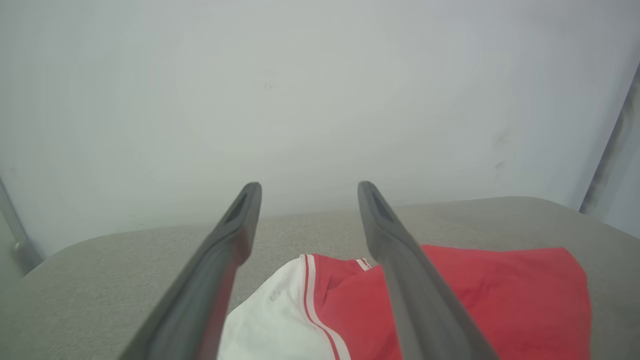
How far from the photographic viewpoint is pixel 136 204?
2.024 ft

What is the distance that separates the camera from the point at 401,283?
6.5cm

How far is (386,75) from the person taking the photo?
0.633m

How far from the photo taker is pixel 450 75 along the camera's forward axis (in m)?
0.669

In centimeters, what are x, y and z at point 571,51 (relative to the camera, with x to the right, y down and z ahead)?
(79.2, -38.2, 71.9)

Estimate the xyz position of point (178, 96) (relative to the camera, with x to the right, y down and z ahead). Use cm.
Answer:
(-31.7, -17.4, 55.1)

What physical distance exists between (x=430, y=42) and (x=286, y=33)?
0.372 meters

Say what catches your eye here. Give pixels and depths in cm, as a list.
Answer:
- garment (500, 295): 25.8 cm

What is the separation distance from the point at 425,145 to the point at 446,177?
0.144 meters

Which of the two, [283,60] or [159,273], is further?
[283,60]

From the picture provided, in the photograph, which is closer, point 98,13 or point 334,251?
point 334,251

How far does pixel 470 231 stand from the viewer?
0.442m

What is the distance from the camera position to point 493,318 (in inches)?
9.33

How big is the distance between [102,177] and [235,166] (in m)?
0.316

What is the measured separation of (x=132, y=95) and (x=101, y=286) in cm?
40.9

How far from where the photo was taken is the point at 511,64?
2.281ft

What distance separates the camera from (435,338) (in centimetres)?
5.1

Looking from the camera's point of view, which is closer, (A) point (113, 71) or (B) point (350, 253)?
(B) point (350, 253)
